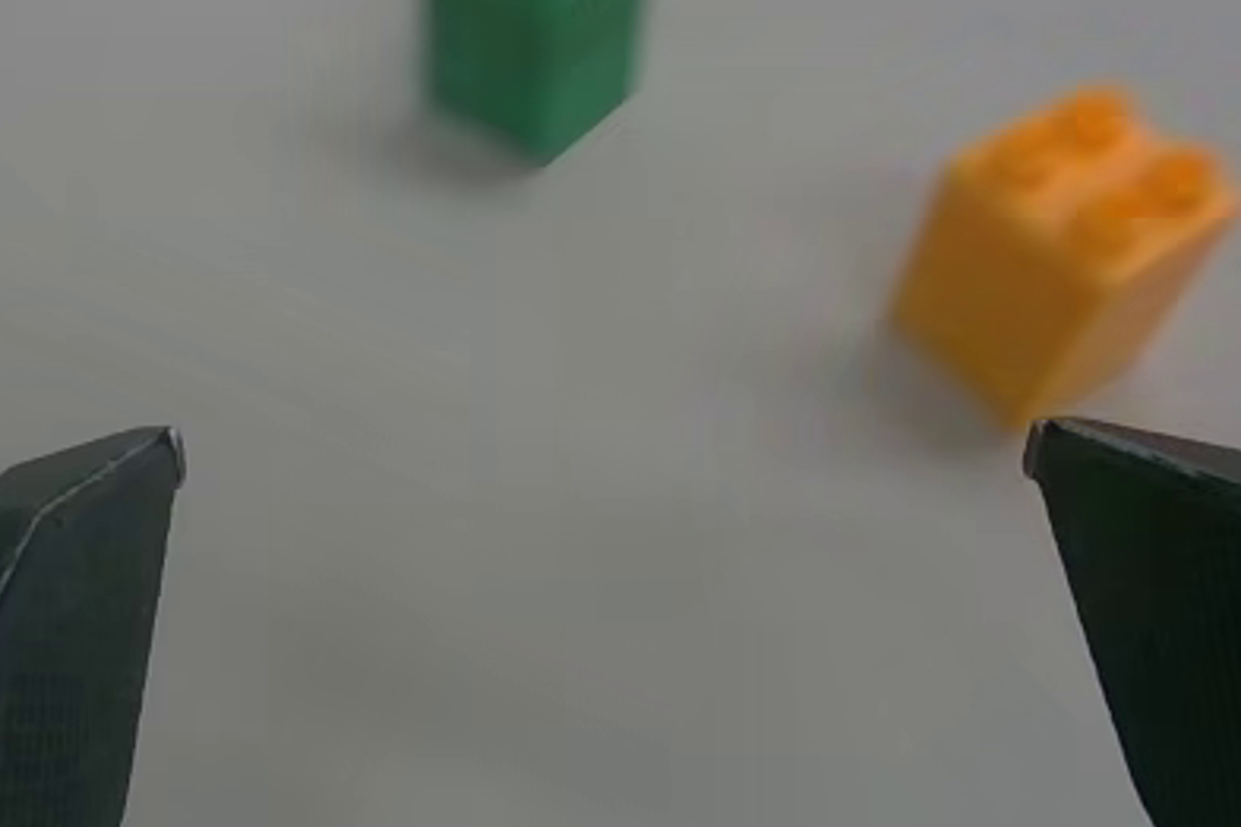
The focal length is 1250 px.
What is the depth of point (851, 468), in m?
0.166
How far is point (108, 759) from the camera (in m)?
0.080
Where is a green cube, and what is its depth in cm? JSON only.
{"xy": [535, 11], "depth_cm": 19.3}
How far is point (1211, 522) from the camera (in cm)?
7.6
